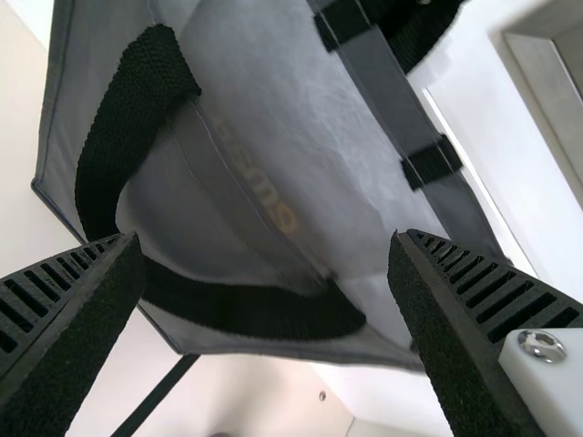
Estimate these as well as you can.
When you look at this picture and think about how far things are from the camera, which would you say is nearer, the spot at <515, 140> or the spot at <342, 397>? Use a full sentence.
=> Of the spot at <515, 140> and the spot at <342, 397>, the lower depth value goes to the spot at <515, 140>.
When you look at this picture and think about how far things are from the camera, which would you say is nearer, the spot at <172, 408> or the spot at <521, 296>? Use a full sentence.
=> Of the spot at <172, 408> and the spot at <521, 296>, the lower depth value goes to the spot at <521, 296>.
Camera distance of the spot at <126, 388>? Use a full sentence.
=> The spot at <126, 388> has a depth from the camera of 437 mm.
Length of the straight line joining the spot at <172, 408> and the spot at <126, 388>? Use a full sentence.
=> The distance separating the spot at <172, 408> and the spot at <126, 388> is roughly 68 mm.
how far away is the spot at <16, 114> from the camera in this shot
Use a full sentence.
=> The distance between the lens and the spot at <16, 114> is 441 mm.
